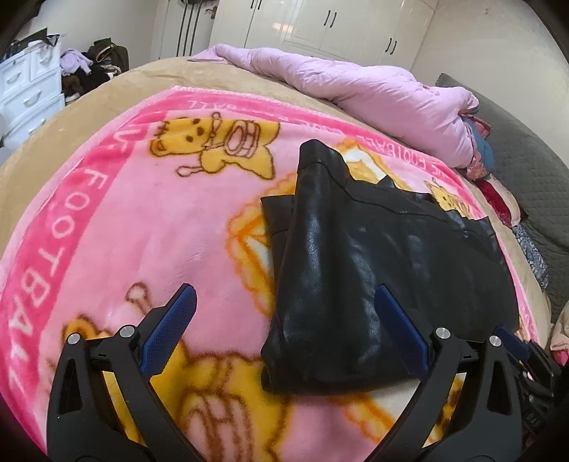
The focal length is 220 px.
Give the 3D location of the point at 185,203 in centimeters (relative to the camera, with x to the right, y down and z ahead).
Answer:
(-10.8, -2.6, 22.2)

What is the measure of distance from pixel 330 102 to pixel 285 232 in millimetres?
835

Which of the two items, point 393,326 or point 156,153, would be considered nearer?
point 393,326

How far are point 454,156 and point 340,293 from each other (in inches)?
38.72

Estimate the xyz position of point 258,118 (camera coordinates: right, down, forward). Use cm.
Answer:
(-5.3, -22.2, 40.9)

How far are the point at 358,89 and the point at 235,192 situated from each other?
2.281 ft

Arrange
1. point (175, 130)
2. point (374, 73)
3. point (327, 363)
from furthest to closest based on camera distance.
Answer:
point (374, 73) → point (175, 130) → point (327, 363)

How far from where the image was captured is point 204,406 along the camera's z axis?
4.11 inches

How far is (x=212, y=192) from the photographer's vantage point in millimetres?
247

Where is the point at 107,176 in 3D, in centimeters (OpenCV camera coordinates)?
(-22.9, -6.5, 21.0)

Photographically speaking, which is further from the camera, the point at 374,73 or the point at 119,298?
the point at 374,73

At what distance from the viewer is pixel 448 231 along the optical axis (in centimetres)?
25.8

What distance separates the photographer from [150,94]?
1.451ft

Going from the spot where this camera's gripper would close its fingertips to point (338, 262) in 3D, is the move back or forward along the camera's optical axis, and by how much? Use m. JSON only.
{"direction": "forward", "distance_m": 0.035}

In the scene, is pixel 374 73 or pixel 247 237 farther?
pixel 374 73

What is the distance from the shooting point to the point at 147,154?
25.4 cm

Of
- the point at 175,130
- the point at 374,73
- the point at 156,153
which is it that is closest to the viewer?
the point at 156,153

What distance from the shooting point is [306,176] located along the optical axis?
0.203 metres

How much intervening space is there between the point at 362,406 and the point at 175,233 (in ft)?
0.752

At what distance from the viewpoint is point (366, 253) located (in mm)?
189

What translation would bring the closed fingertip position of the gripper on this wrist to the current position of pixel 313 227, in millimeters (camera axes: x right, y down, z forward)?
(23, -34, 36)

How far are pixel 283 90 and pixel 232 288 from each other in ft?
2.675

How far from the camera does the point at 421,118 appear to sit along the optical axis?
0.606m

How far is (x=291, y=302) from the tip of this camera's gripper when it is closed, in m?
0.015

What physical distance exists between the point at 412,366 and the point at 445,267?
21.4cm

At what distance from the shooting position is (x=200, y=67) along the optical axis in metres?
0.820

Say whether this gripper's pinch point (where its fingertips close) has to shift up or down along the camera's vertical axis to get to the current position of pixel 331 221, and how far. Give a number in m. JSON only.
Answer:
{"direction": "up", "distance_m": 0.039}
